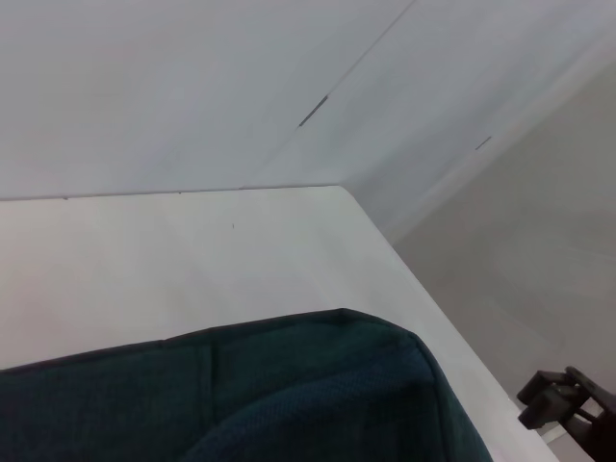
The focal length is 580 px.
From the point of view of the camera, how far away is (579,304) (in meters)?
1.472

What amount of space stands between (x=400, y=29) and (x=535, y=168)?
101.2 cm

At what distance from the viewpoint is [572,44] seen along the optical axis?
950 mm

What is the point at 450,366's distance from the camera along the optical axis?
2.483ft

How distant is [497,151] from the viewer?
4.516ft

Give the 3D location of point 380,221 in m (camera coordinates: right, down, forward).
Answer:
(0.170, -0.026, 1.265)

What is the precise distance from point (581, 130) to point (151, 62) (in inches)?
49.32

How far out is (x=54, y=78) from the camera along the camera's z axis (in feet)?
1.136

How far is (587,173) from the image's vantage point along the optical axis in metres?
1.395

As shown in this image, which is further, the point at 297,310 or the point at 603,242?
the point at 603,242

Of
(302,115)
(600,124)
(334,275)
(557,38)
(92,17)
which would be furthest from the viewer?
(600,124)

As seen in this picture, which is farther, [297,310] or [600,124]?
[600,124]

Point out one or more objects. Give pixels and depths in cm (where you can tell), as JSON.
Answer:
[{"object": "white table", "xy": [192, 251], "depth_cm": 53.6}, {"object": "blue bag", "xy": [288, 395]}]

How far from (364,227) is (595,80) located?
32.70 inches

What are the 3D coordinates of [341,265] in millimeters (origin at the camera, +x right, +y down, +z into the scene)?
(49, 39, 724)

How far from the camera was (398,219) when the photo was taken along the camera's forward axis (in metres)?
1.359

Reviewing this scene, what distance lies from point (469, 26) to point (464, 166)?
673mm

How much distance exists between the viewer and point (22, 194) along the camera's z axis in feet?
1.408
